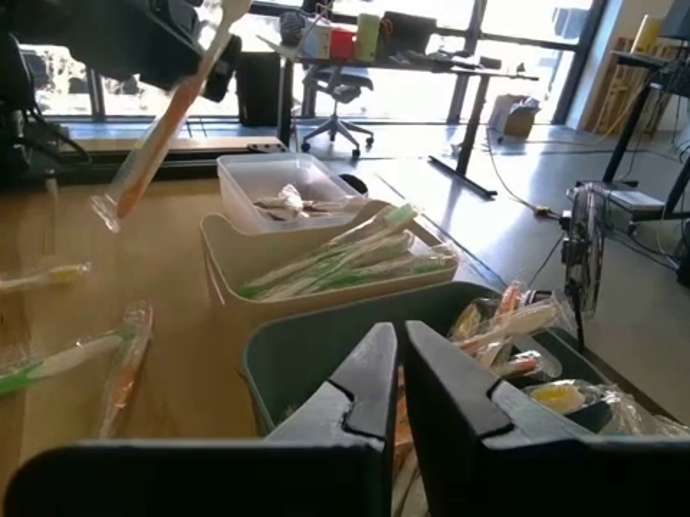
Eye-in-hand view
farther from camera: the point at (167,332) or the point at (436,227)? The point at (436,227).
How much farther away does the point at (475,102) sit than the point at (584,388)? 2.76 meters.
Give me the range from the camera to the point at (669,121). 4.66 meters.
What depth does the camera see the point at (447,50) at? 2.87 meters.
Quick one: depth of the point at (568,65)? 4.74 meters.
